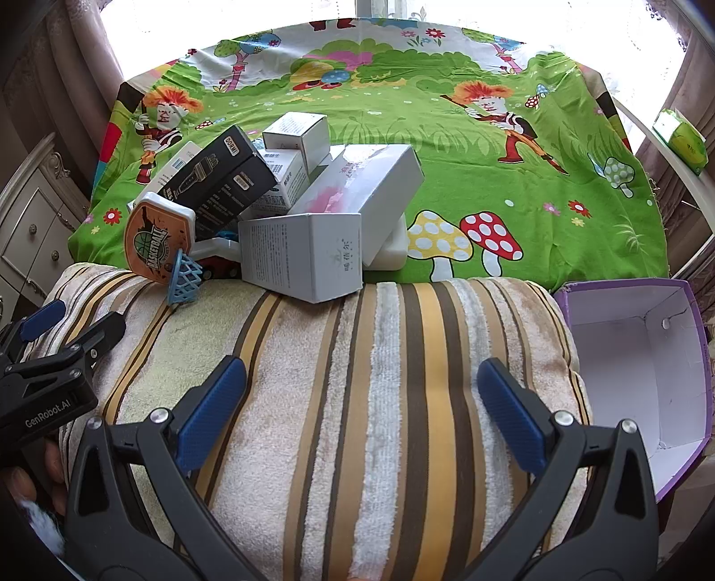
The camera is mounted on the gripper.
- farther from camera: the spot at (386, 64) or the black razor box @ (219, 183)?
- The spot at (386, 64), I'd say.
